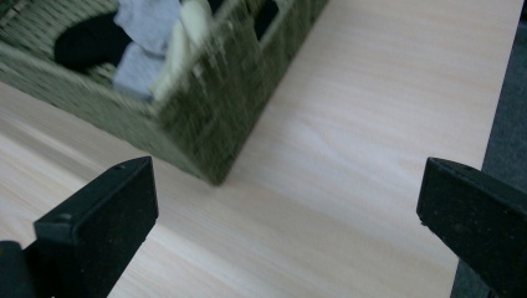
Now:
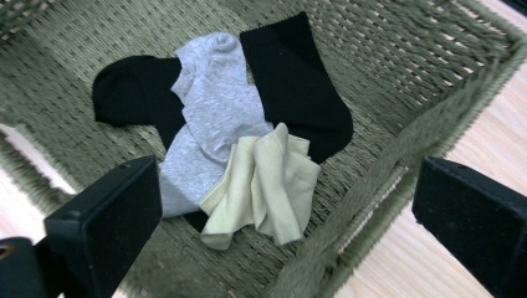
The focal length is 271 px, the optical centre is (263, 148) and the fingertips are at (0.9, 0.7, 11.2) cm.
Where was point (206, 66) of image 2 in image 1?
[142, 1]
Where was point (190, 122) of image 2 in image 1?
[133, 35]
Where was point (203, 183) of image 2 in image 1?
[151, 76]
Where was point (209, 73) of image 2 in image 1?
[145, 5]
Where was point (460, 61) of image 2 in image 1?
out of view
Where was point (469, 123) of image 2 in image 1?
out of view
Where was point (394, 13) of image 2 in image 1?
out of view
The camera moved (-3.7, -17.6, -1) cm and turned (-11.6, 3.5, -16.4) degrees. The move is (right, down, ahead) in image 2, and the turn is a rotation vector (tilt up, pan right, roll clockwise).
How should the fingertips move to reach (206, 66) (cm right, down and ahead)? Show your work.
Same point in image 1: (142, 1)
Lens distortion: small
With the camera's turn undone = (142, 1) rotated by (11.6, -3.5, 16.4) degrees = (165, -124)
Shift in y = -124 - 66 = -190 px
Pixels from centre = -124 - 148 = -272 px
Depth = (focal length * move down - pixels from centre * move ahead) / shift = (271 * (-17.6) - (-272) * (-1)) / (-190) = (-4769.6 - 272) / (-190) = -5041.6 / (-190) = 26.5 cm
Right of the camera = (x - centre x) * depth / focal length = (206 - 263) * 26.5 / 271 = -5.6 cm
Down from the camera = (y - centre y) * depth / focal length = (66 - 148) * 26.5 / 271 = -8.0 cm
Offset = (right, down, depth) - fingertips = (-5.6, -8.0, 26.5) - (0.9, 0.7, 11.2) = (-6.5, -8.7, 15.3) cm
Between the fingers? no
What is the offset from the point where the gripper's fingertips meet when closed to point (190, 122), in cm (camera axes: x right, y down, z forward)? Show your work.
Same point in image 1: (133, 35)
Lens distortion: small
With the camera's turn undone = (133, 35) rotated by (11.6, -3.5, 16.4) degrees = (146, -83)
Shift in y = -83 - 122 = -205 px
Pixels from centre = -83 - 148 = -231 px
Depth = (focal length * move down - pixels from centre * move ahead) / shift = (271 * (-17.6) - (-231) * (-1)) / (-205) = (-4769.6 - 231) / (-205) = -5000.6 / (-205) = 24.4 cm
Right of the camera = (x - centre x) * depth / focal length = (190 - 263) * 24.4 / 271 = -6.6 cm
Down from the camera = (y - centre y) * depth / focal length = (122 - 148) * 24.4 / 271 = -2.3 cm
Offset = (right, down, depth) - fingertips = (-6.6, -2.3, 24.4) - (0.9, 0.7, 11.2) = (-7.5, -3.0, 13.2) cm
Between the fingers? no
